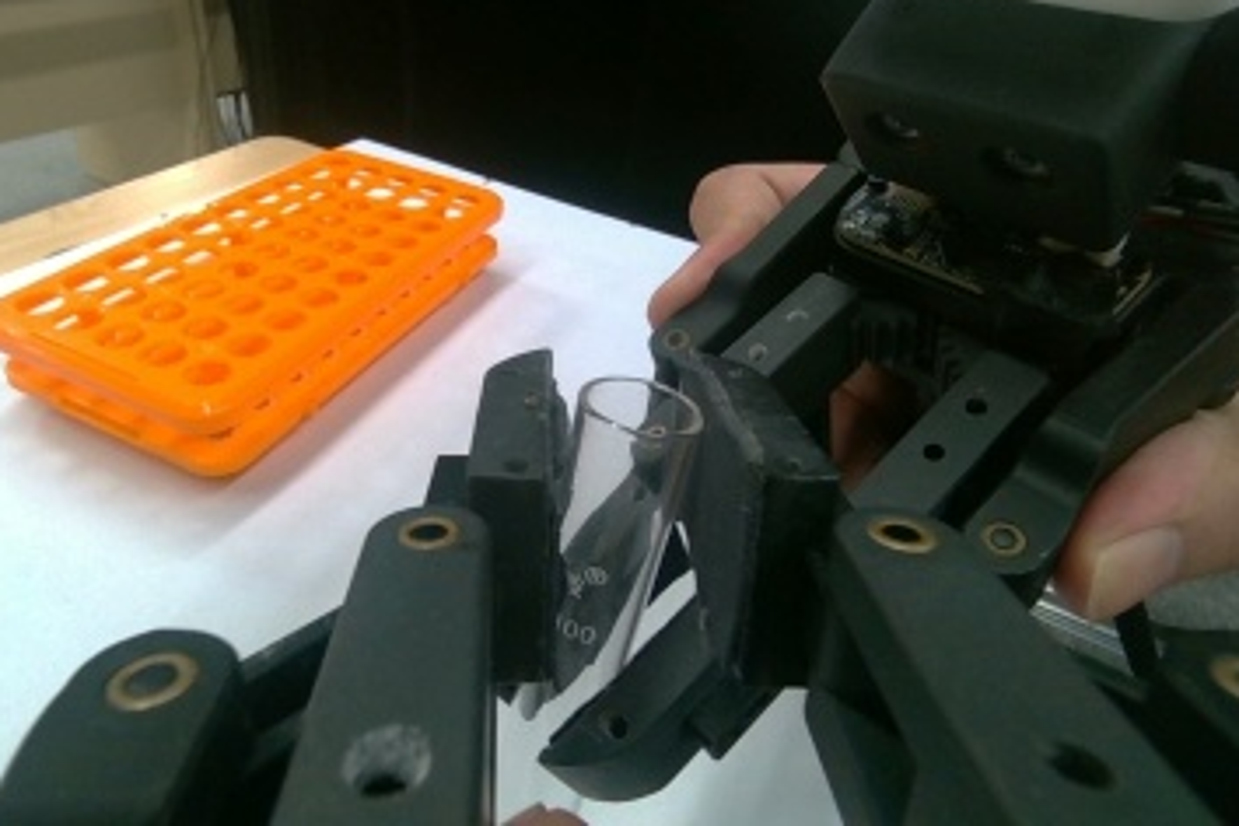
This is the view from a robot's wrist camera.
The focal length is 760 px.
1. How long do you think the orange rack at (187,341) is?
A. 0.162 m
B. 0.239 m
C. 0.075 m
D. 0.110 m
B. 0.239 m
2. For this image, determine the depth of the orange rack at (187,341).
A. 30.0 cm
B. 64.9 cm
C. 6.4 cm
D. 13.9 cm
A. 30.0 cm
